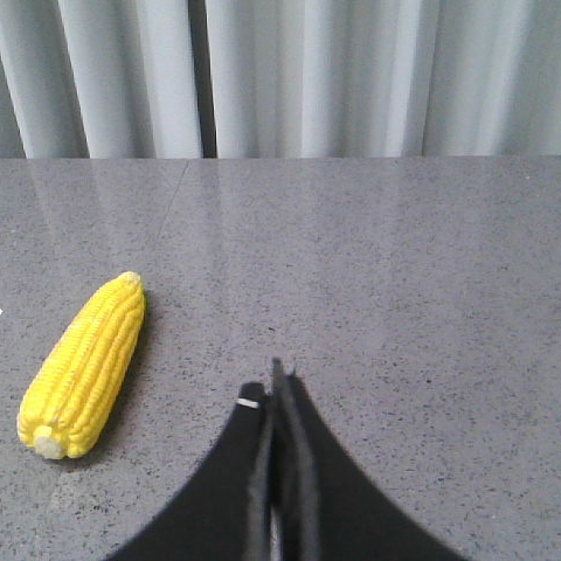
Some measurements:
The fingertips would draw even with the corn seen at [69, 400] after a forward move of 19.3 centimeters.
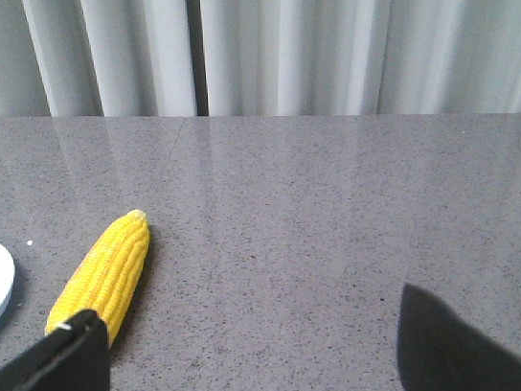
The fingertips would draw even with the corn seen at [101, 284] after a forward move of 22.3 centimeters.
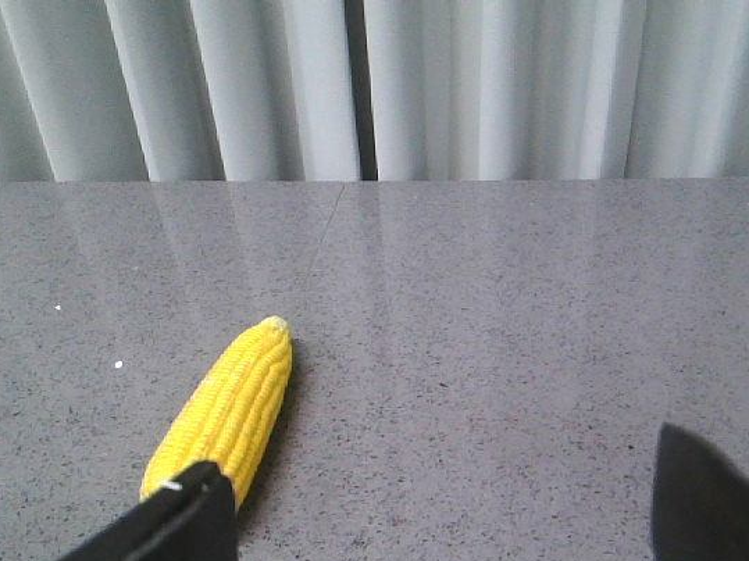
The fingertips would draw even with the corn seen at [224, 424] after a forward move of 22.2 centimeters.
